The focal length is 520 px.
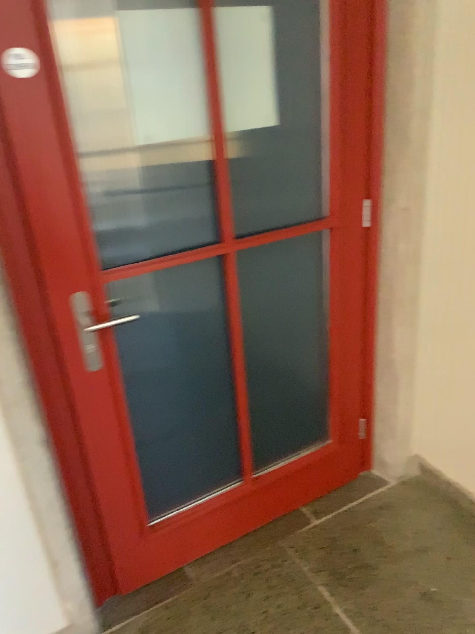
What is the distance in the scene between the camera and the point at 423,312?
193 cm

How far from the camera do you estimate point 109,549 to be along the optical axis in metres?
1.66

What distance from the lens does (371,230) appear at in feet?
5.73

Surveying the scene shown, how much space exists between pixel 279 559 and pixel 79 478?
30.2 inches

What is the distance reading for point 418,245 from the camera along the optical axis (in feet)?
6.00

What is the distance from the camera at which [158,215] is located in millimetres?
1418

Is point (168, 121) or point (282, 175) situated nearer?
point (168, 121)

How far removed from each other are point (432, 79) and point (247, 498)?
1520mm

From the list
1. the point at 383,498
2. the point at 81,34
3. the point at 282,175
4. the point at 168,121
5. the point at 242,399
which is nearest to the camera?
the point at 81,34

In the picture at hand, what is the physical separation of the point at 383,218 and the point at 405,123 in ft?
0.96

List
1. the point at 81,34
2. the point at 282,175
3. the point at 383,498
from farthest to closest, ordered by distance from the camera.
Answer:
the point at 383,498 > the point at 282,175 > the point at 81,34

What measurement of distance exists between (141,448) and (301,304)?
0.71 m

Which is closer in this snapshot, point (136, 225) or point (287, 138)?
point (136, 225)

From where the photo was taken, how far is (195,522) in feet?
5.94

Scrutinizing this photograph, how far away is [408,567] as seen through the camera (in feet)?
5.73

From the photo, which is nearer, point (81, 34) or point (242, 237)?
point (81, 34)

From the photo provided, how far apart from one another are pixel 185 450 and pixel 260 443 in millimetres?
294

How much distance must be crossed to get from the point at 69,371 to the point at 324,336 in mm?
916

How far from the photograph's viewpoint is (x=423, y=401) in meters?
2.04

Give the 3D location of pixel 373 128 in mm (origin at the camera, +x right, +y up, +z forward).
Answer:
(426, 563, 1630)

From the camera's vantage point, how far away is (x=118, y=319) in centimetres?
145

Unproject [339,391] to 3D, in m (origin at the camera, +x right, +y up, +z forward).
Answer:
(0.39, -0.31, 1.99)

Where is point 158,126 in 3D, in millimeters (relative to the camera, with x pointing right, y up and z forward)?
(-201, 474, 1353)
